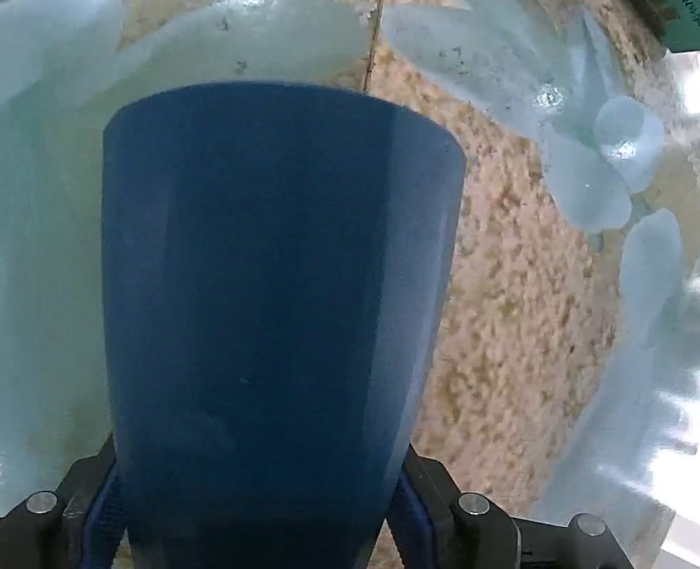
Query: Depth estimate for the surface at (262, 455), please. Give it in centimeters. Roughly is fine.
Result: 6
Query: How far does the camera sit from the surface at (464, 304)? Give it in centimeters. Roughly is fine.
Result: 12
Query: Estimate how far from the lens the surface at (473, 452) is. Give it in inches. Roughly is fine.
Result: 5
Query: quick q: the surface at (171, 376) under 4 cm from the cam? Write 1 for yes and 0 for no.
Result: 0
